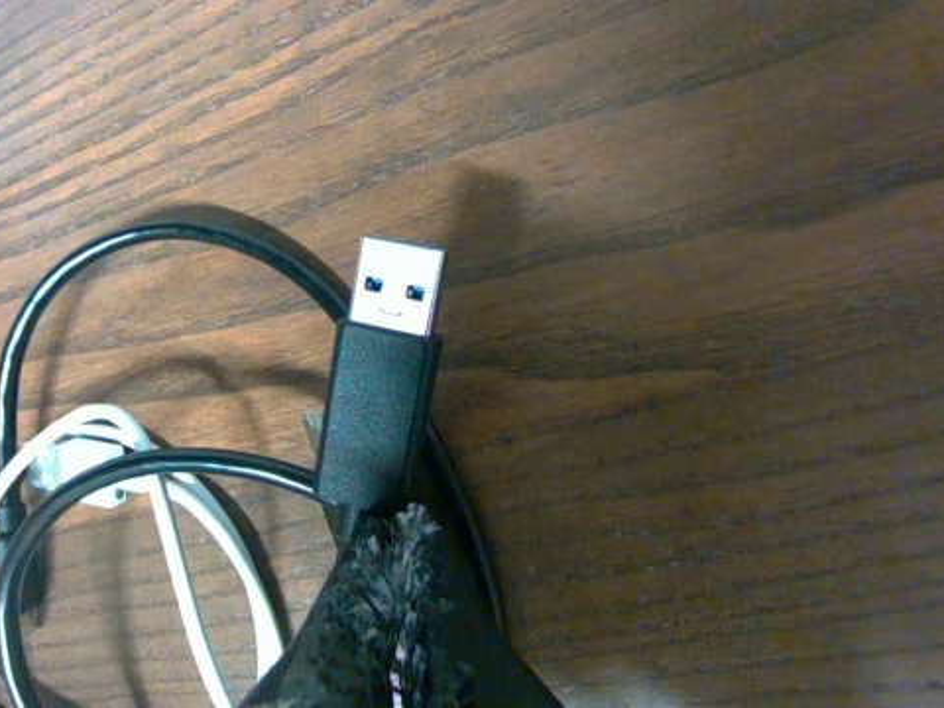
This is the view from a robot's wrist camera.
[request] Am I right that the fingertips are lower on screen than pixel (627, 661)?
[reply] no
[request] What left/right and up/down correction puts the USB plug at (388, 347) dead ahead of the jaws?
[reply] 0.1 cm to the right and 3.6 cm up
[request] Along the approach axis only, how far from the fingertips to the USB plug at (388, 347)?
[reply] 0.7 cm
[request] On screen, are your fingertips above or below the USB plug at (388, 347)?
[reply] below
